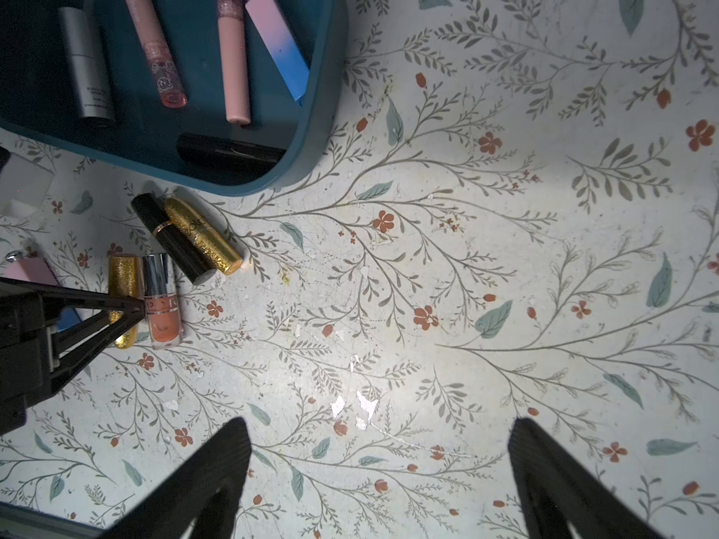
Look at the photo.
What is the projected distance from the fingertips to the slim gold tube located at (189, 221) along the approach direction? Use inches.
6.3 in
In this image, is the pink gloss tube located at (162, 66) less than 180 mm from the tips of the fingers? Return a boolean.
false
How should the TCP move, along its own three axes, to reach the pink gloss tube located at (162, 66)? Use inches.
left 6.5 in / up 4.3 in / forward 7.7 in
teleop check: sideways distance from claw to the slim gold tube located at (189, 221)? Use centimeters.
left 15.4 cm
